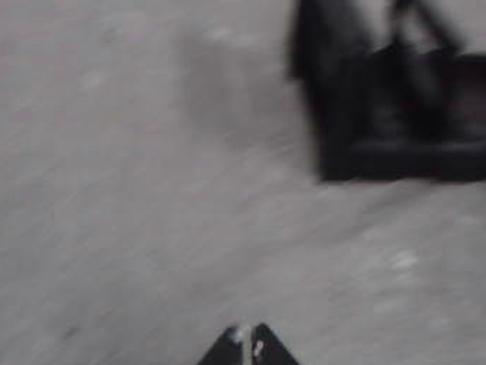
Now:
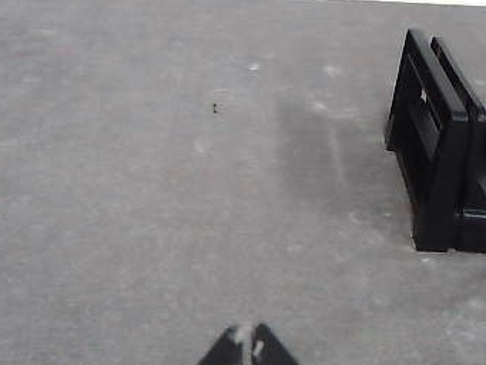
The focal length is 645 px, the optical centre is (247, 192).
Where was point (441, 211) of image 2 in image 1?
[342, 142]
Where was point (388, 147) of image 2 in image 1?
[288, 76]
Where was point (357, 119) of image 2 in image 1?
[256, 46]
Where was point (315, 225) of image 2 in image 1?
[218, 161]
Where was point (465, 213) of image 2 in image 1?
[365, 143]
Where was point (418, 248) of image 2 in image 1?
[320, 180]
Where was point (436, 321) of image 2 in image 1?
[339, 252]
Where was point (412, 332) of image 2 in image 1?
[315, 265]
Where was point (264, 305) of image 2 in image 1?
[168, 245]
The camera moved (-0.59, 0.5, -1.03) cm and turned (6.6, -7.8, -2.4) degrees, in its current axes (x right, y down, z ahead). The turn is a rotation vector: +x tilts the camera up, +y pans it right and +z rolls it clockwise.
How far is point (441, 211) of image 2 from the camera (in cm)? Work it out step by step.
Same point in image 1: (342, 142)
Lens distortion: small
With the camera's turn undone = (342, 142) rotated by (-6.6, 7.8, 2.4) degrees = (434, 222)
Shift in y = 222 - 211 = 11 px
Pixels from centre = 222 - 192 = 30 px
Depth = (focal length × move down - pixels from centre × move ahead) / shift = (645 × 0.5 - 30 × (-1.03)) / 11 = (322.5 - (-30.9)) / 11 = 353.4 / 11 = 32.1 cm
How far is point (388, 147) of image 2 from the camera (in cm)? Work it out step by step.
Same point in image 1: (288, 76)
Lens distortion: small
With the camera's turn undone = (288, 76) rotated by (-6.6, 7.8, 2.4) degrees = (380, 154)
Shift in x = 380 - 388 = -8 px, too small to triangulate
Depth ≈ 43.0 cm
